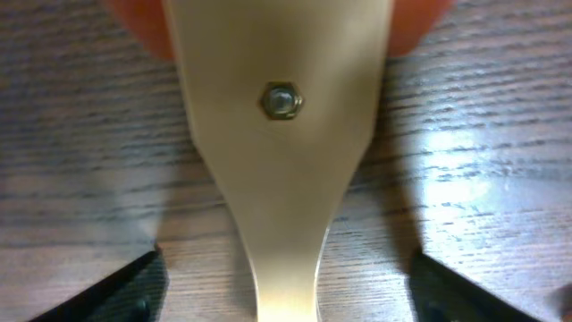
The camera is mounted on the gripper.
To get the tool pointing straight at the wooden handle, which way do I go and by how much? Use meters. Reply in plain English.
The alignment correction needed for the wooden handle in the end effector's frame is 0.004 m to the left and 0.068 m up.

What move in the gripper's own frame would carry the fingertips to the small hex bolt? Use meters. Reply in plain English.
The displacement from the fingertips to the small hex bolt in the end-effector frame is 0.000 m to the left, 0.059 m up and 0.021 m back.

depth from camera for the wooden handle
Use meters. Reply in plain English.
In camera coordinates, the wooden handle has a depth of 0.046 m.

